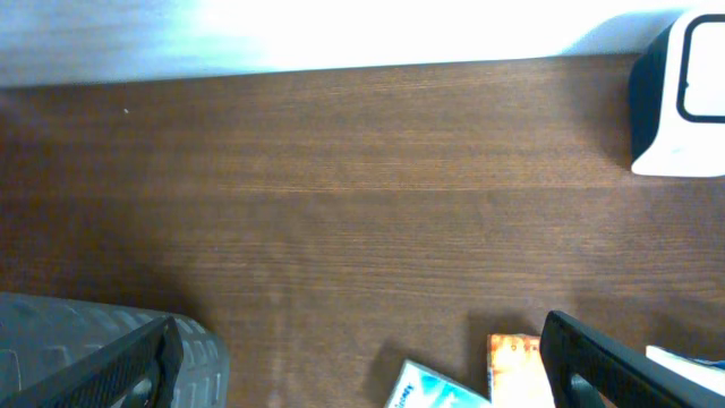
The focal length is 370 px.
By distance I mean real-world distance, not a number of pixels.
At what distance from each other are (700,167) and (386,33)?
12.56 inches

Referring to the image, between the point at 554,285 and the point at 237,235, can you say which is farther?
the point at 237,235

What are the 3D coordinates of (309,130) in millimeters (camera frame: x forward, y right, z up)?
(411, -61, 82)

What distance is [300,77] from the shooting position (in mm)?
432

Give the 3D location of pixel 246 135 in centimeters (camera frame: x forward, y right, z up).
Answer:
(41.9, -13.4, 7.9)

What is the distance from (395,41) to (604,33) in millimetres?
209

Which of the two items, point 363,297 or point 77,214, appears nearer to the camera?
point 363,297

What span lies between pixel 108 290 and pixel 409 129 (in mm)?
365

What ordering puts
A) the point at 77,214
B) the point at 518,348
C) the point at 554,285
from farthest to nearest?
the point at 77,214 → the point at 554,285 → the point at 518,348

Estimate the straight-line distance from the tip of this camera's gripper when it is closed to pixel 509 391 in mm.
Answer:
259

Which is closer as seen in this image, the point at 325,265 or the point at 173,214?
the point at 325,265

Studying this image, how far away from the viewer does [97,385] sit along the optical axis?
69 millimetres

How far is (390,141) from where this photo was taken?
39.7cm

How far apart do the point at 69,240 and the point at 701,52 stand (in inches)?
25.09

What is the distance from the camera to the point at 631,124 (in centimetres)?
36.2

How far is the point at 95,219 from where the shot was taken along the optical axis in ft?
1.353

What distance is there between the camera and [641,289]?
329 millimetres

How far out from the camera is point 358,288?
14.11 inches

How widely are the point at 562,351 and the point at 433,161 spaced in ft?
1.024

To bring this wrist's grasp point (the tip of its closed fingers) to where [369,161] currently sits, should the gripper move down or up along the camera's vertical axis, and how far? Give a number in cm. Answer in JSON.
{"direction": "up", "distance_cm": 8.0}

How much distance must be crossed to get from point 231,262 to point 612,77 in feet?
1.460

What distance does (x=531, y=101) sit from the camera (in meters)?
0.390

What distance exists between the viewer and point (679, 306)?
1.055ft

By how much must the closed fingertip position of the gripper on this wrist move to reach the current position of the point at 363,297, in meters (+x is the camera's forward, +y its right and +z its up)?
(0.260, 0.000, -0.056)

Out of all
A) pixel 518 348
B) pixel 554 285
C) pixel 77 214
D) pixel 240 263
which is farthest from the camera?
pixel 77 214

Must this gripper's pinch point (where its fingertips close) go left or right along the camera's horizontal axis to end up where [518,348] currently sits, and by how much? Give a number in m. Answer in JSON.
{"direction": "right", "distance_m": 0.128}

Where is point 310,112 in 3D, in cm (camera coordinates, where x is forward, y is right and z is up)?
(41.8, -6.0, 10.4)
